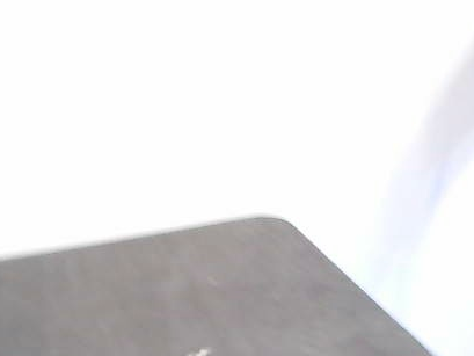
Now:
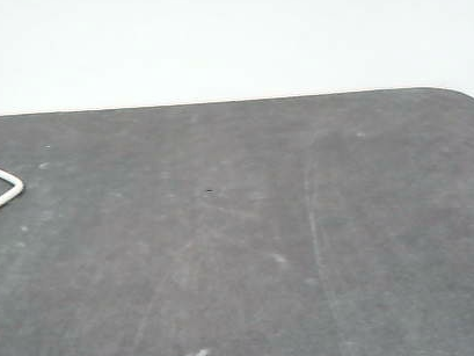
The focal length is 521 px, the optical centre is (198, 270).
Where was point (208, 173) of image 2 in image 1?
[92, 344]
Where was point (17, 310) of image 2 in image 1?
out of view
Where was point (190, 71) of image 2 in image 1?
[62, 224]
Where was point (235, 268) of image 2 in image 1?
out of view
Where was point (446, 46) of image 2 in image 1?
[270, 188]
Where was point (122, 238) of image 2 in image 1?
out of view
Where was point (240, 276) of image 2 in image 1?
out of view
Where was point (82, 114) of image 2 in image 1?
out of view
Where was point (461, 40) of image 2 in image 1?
[280, 182]
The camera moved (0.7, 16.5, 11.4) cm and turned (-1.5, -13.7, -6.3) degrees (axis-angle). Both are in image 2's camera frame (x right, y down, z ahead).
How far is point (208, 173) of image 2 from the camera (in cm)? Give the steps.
Match in image 1: (92, 344)
Lens distortion: small
With the camera's turn undone = (92, 344) rotated by (1.5, 13.7, 6.3) degrees = (211, 324)
Parallax in y = 324 - 173 = 151 px
Pixels from centre = 324 - 270 = 54 px
Depth = (focal length * move down - pixels from centre * move ahead) / parallax = (521 * 16.5 - 54 * 11.4) / 151 = (8596.5 - 615.6) / 151 = 7980.9 / 151 = 52.9 cm
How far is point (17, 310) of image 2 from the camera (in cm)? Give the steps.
Match in image 1: out of view, so can't triangulate
Depth by eye ~ 34.9 cm
